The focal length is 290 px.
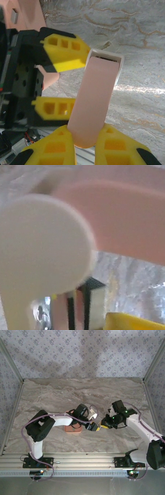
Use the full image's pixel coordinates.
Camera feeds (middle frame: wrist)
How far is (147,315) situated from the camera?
9.08 inches

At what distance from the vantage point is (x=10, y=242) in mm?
63

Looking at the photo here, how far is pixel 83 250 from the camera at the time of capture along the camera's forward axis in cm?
6.2

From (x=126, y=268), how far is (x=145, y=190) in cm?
16.9

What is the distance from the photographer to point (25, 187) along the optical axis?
164 mm

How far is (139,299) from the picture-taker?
227mm

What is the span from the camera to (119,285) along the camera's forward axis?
0.21 m

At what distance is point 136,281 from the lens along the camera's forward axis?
0.750ft

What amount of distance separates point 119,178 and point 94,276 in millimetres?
140

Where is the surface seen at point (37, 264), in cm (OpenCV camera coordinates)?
(-1.0, 0.4, 6.5)

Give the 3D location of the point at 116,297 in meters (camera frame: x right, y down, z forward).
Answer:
(0.022, 0.034, 0.206)

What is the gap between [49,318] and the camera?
0.286 ft

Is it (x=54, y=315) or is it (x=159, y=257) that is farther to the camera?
(x=54, y=315)

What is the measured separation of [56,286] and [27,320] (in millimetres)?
16

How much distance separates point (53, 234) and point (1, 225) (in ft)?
0.04

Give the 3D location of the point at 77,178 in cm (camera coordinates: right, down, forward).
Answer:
(-0.1, -1.4, 5.9)

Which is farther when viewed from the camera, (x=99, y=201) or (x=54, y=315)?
(x=54, y=315)

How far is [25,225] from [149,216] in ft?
0.08

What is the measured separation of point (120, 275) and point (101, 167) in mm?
159

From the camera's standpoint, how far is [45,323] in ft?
0.28
